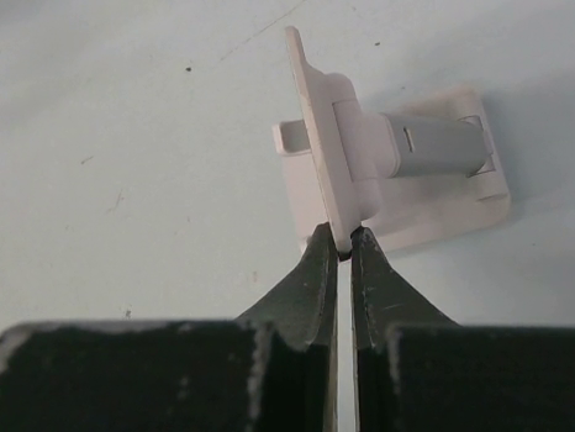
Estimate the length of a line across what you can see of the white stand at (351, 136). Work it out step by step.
Physical size ≈ 10.0 cm
Edges: (280, 154), (481, 105)
Apparent size = √((481 − 280)² + (154 − 105)²) = 207 px
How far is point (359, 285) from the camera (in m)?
0.097
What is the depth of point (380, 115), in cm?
16.4
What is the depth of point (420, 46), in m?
0.256
